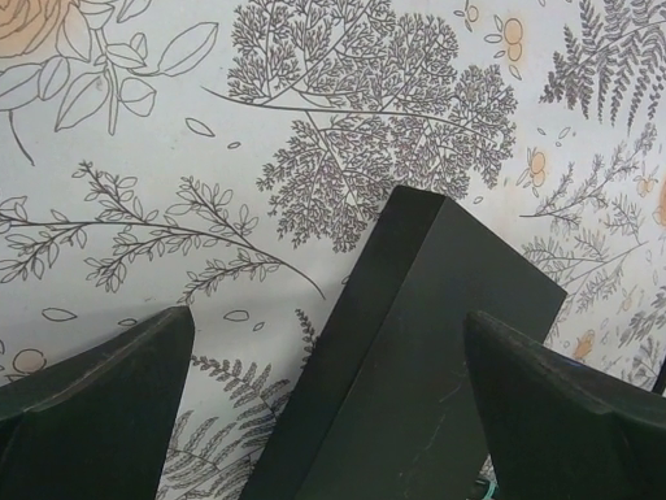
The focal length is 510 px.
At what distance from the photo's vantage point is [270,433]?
18.3 centimetres

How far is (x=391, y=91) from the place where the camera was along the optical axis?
0.176 meters

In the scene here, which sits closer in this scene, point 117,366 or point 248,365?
point 117,366

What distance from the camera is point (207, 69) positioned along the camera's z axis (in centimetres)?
13.9

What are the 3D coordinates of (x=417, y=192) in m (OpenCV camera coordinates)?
(0.029, -0.020, 0.177)

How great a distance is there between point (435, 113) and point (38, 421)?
161 millimetres

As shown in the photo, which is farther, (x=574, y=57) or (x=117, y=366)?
(x=574, y=57)

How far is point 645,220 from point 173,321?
0.961 feet

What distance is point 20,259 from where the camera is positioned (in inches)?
4.90

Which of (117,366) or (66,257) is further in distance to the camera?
(66,257)

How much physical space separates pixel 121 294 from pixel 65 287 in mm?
14

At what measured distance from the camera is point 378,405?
0.570 ft

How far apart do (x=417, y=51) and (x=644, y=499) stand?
153 mm

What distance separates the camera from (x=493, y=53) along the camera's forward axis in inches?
7.87

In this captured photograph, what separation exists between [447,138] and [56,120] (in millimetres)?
134

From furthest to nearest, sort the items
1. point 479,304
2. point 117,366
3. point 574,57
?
point 574,57 > point 479,304 > point 117,366

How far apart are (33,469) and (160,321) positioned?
61 mm

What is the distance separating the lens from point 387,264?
0.568 ft

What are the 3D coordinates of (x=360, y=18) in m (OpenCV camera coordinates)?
(0.009, -0.073, 0.162)

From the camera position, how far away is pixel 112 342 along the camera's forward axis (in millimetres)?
112

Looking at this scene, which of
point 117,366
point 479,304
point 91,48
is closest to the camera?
point 117,366

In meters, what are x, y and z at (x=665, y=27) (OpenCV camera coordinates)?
(0.174, -0.116, 0.267)

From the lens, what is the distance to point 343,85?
165mm
